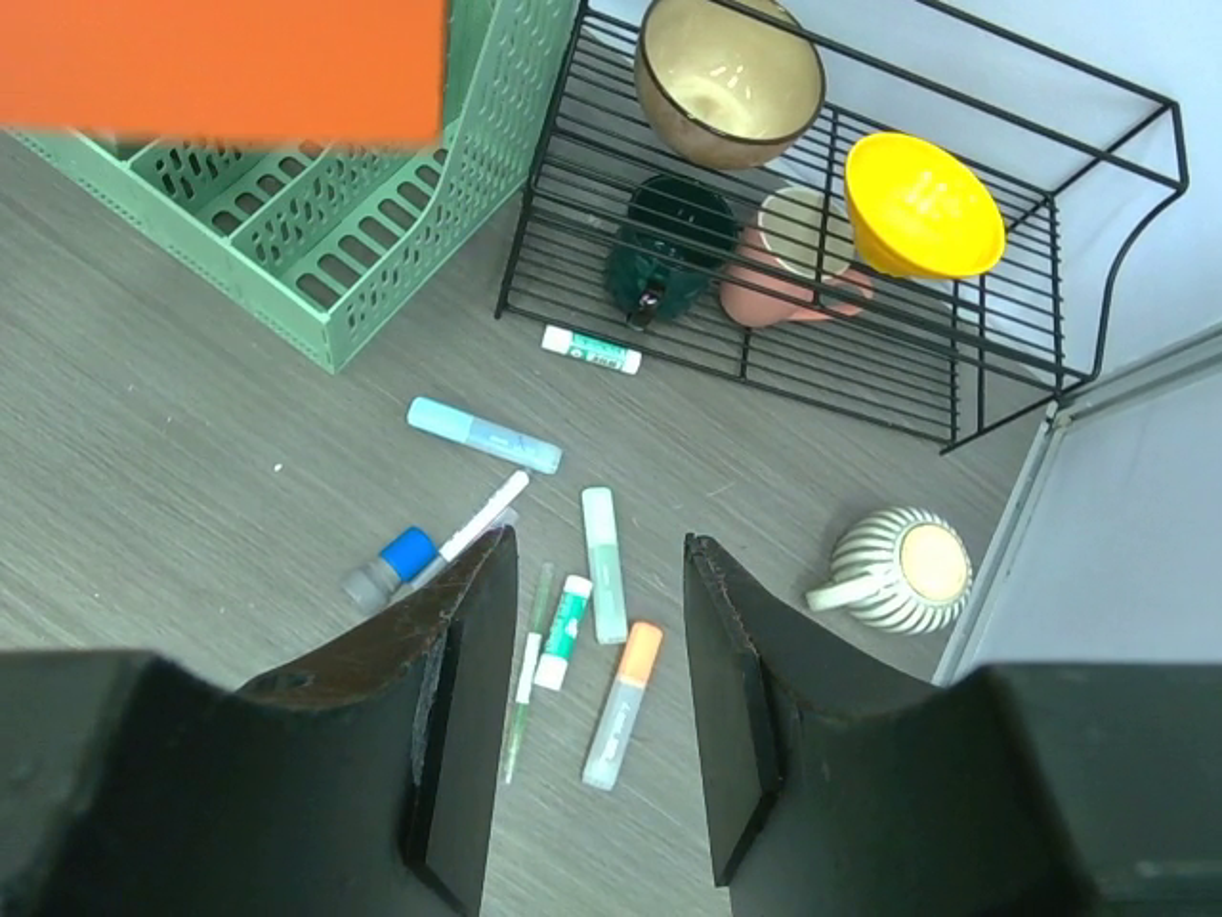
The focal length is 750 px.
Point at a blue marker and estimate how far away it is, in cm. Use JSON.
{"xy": [430, 415], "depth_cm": 55.4}
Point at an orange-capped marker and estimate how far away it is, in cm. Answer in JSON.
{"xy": [642, 648], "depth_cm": 54.5}
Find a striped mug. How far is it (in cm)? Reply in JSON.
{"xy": [902, 564], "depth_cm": 55.5}
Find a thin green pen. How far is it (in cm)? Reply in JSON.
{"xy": [548, 568], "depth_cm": 55.9}
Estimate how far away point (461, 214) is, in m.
0.571
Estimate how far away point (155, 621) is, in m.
0.482
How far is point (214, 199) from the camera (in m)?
0.570
